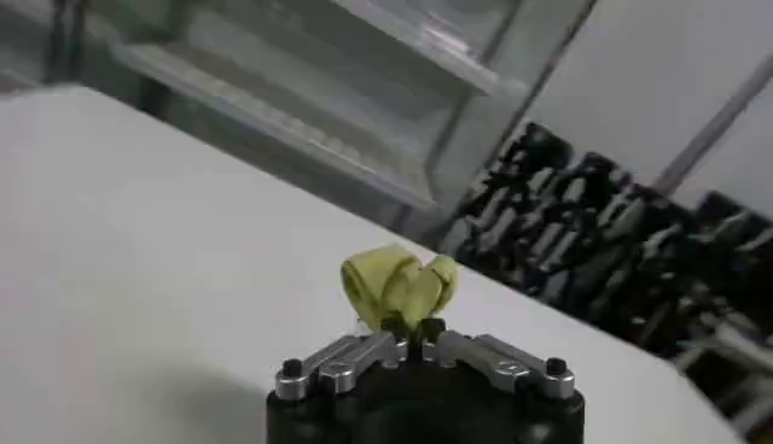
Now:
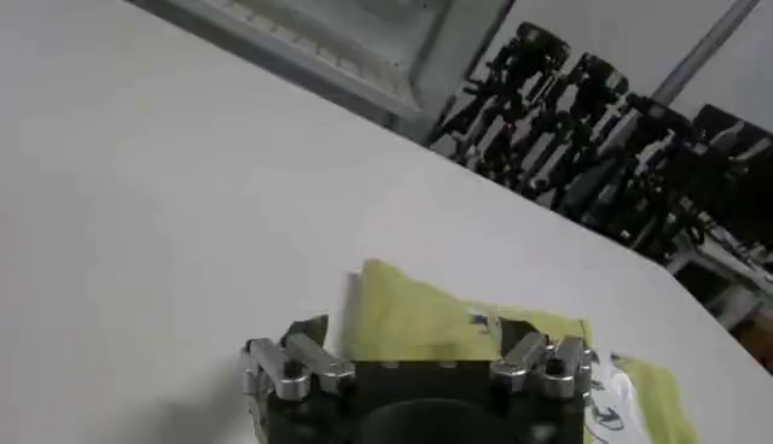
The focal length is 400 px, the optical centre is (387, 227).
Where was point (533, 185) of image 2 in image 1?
[543, 268]
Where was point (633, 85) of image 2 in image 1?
[637, 176]
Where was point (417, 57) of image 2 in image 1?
[433, 149]
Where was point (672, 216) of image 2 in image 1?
[686, 301]
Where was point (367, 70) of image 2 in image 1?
[388, 164]
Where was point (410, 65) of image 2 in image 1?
[426, 159]
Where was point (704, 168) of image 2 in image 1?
[713, 255]
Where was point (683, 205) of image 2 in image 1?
[697, 290]
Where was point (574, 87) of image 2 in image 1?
[580, 180]
